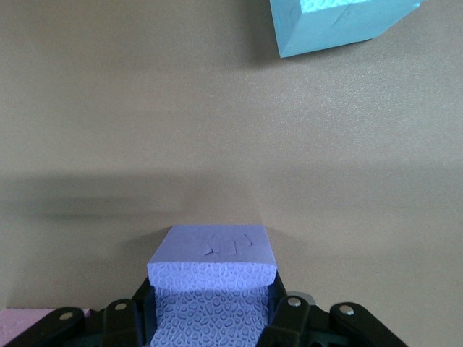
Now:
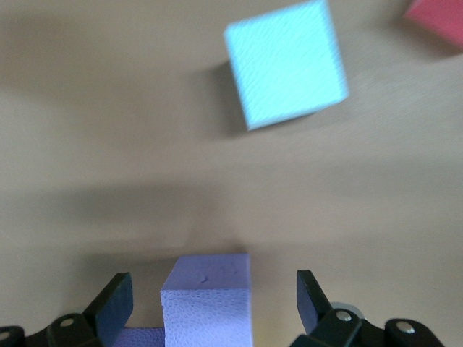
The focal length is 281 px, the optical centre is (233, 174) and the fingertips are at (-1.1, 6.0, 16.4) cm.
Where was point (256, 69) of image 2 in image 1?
out of view
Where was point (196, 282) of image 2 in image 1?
[198, 254]
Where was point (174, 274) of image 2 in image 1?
[167, 244]
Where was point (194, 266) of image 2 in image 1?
[194, 236]
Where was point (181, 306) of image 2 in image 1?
[177, 285]
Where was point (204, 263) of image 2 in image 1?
[207, 233]
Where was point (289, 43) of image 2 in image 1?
out of view
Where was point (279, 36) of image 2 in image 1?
out of view
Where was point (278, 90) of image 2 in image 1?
out of view
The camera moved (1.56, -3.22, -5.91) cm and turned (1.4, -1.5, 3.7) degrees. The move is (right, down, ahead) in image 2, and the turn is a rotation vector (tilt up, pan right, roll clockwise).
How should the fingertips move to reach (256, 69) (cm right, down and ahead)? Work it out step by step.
Same point in image 1: out of view, so can't triangulate
Depth ≈ 16.7 cm
Right of the camera = (x - centre x) * depth / focal length = (256 - 233) * 16.7 / 281 = 1.4 cm
Down from the camera = (y - centre y) * depth / focal length = (69 - 174) * 16.7 / 281 = -6.2 cm
Offset = (right, down, depth) - fingertips = (1.4, -6.2, 16.7) - (-1.1, 6.0, 16.4) = (2.5, -12.2, 0.3) cm
Between the fingers? no
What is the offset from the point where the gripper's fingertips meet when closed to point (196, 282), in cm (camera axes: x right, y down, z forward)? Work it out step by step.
Same point in image 1: (198, 254)
Lens distortion: small
Without the rotation = (198, 254) rotated by (-1.4, 1.5, -3.7) degrees = (211, 263)
Shift in y = 263 - 282 = -19 px
Pixels from centre = 263 - 174 = 89 px
Depth = (focal length * move down - pixels from centre * move ahead) / shift = (281 * (-3.22) - 89 * (-5.91)) / (-19) = (-904.82 - (-525.99)) / (-19) = -378.83 / (-19) = 19.9 cm
Right of the camera = (x - centre x) * depth / focal length = (196 - 233) * 19.9 / 281 = -2.6 cm
Down from the camera = (y - centre y) * depth / focal length = (282 - 174) * 19.9 / 281 = 7.6 cm
Offset = (right, down, depth) - fingertips = (-2.6, 7.6, 19.9) - (-1.1, 6.0, 16.4) = (-1.5, 1.6, 3.5) cm
Between the fingers? no
